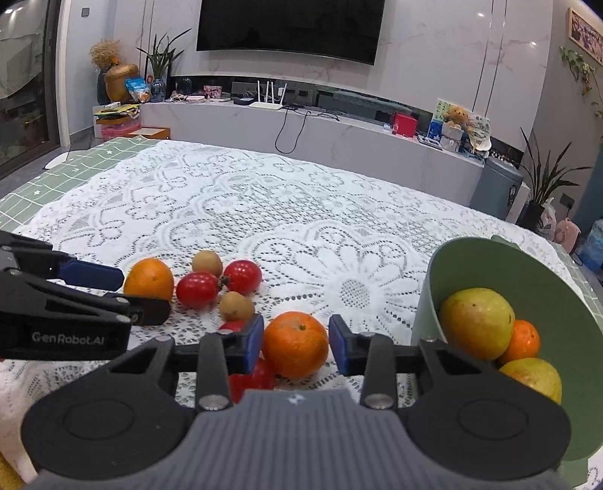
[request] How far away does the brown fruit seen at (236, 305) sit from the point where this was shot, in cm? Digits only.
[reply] 19.5
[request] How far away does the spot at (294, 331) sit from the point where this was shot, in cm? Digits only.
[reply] 14.6
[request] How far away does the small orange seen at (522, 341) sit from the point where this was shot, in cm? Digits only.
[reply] 17.0
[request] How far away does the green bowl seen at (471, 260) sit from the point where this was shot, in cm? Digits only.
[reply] 20.5
